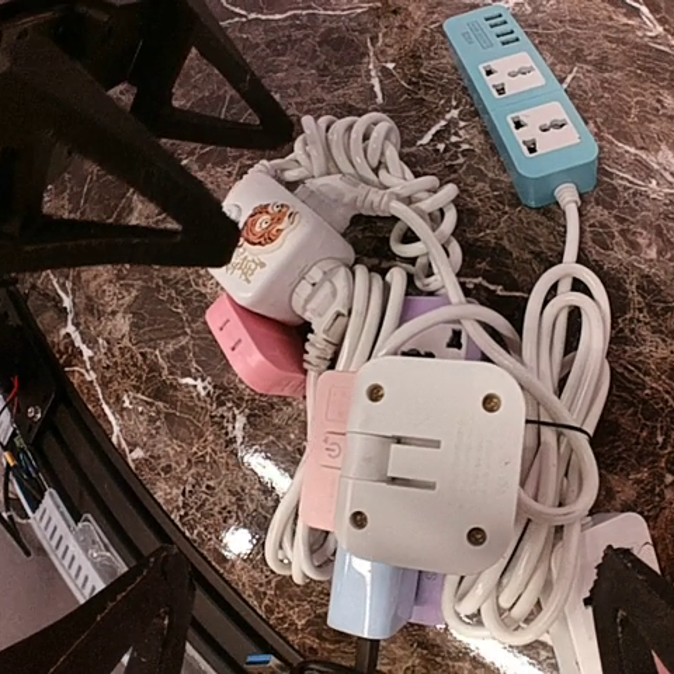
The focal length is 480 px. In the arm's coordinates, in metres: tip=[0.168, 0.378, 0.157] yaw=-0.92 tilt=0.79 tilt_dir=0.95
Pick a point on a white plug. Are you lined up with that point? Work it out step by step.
White plug: pixel (426, 464)
Going straight down, the gripper lands at: (434, 555)
Error right in the image ~ -0.002 m
Error up in the image ~ 0.028 m
Image right, in the arm's axes = (cos(yaw), sin(yaw)) = (cos(-0.92), sin(-0.92)) = (0.606, -0.796)
Image up, in the arm's axes = (-sin(yaw), cos(yaw)) = (0.796, 0.606)
Move = error right * image right + error up * image up = -0.002 * (0.606, -0.796) + 0.028 * (0.796, 0.606) = (0.021, 0.019) m
Target = tip + move = (0.168, 0.378) + (0.021, 0.019) = (0.189, 0.397) m
Length of the move = sqrt(0.021**2 + 0.019**2) = 0.028 m
Lined up (within 0.02 m)? 0.028 >= 0.02, so no
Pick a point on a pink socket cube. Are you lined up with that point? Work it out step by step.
Pink socket cube: pixel (322, 457)
Going straight down, the gripper lands at: (434, 555)
Error right in the image ~ -0.044 m
Error up in the image ~ 0.031 m
Image right, in the arm's axes = (cos(yaw), sin(yaw)) = (cos(-0.92), sin(-0.92)) = (0.606, -0.796)
Image up, in the arm's axes = (-sin(yaw), cos(yaw)) = (0.796, 0.606)
Move = error right * image right + error up * image up = -0.044 * (0.606, -0.796) + 0.031 * (0.796, 0.606) = (-0.002, 0.054) m
Target = tip + move = (0.168, 0.378) + (-0.002, 0.054) = (0.166, 0.432) m
Length of the move = sqrt((-0.002)**2 + 0.054**2) = 0.054 m
Lined up (within 0.02 m)? 0.054 >= 0.02, so no
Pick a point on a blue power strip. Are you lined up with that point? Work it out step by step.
Blue power strip: pixel (525, 100)
Going straight down, the gripper lands at: (434, 555)
Error right in the image ~ 0.046 m
Error up in the image ~ 0.231 m
Image right, in the arm's axes = (cos(yaw), sin(yaw)) = (cos(-0.92), sin(-0.92)) = (0.606, -0.796)
Image up, in the arm's axes = (-sin(yaw), cos(yaw)) = (0.796, 0.606)
Move = error right * image right + error up * image up = 0.046 * (0.606, -0.796) + 0.231 * (0.796, 0.606) = (0.212, 0.103) m
Target = tip + move = (0.168, 0.378) + (0.212, 0.103) = (0.380, 0.481) m
Length of the move = sqrt(0.212**2 + 0.103**2) = 0.236 m
Lined up (within 0.02 m)? 0.236 >= 0.02, so no
